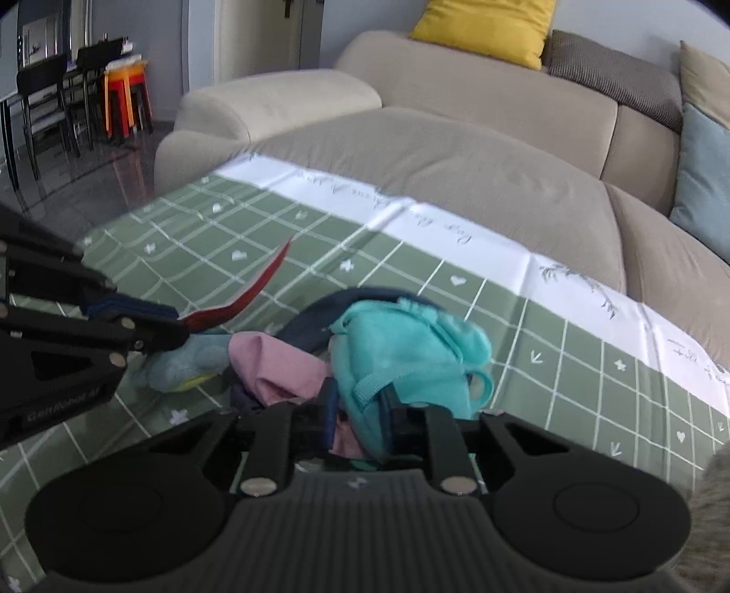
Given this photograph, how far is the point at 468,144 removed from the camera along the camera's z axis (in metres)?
0.635

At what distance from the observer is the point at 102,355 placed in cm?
9.1

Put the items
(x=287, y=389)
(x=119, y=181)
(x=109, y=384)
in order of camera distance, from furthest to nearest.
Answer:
(x=119, y=181), (x=287, y=389), (x=109, y=384)

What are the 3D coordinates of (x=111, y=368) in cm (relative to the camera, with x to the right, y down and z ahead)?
(-8.2, 2.0, 9.1)

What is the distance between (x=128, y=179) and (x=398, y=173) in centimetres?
166.6

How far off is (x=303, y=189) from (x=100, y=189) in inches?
65.99

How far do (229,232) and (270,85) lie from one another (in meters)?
0.607

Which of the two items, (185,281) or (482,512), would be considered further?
(185,281)

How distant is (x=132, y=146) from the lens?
1.794 m

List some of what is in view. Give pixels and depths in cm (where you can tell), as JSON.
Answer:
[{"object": "teal cloth", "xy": [402, 360]}, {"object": "yellow cushion", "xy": [488, 27], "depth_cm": 72.9}]

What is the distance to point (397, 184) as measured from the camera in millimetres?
464

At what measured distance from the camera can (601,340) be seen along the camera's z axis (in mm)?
274

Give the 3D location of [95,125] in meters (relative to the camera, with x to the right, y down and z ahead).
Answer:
(-2.150, -1.480, 1.845)

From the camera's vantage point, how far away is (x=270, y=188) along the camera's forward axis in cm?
41.8

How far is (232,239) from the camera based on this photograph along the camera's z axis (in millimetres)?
327

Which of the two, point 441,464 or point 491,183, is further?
point 491,183

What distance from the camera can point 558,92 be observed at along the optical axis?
73.0cm

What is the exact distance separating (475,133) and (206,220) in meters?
0.673
